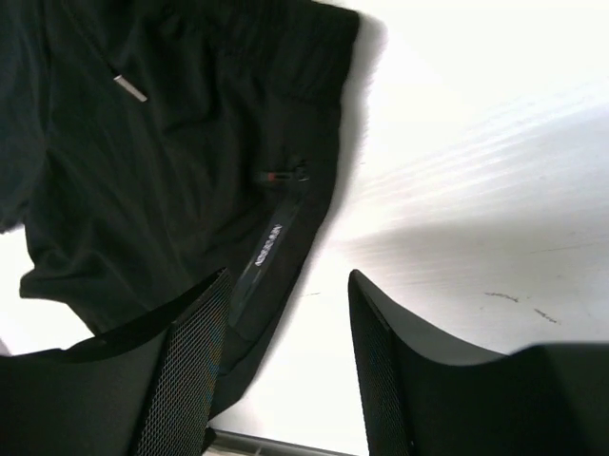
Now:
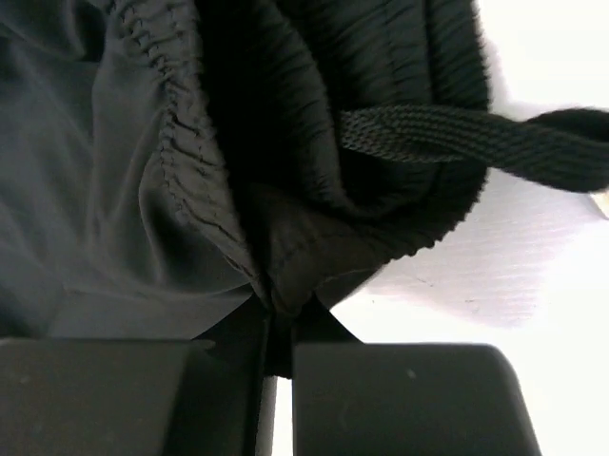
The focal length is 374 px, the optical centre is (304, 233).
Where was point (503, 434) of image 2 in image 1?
on the gripper
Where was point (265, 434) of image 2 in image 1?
on the gripper
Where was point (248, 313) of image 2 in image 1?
on the gripper
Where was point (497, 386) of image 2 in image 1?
on the gripper
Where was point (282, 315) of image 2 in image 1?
on the gripper
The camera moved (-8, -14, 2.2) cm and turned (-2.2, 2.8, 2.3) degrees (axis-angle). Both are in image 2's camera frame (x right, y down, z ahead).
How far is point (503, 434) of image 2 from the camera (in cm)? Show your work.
Match in image 1: it moves with the camera, so can't triangulate
Depth ≈ 2.9 cm
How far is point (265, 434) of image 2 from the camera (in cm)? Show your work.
Match in image 1: it moves with the camera, so can't triangulate
Depth ≈ 7.1 cm
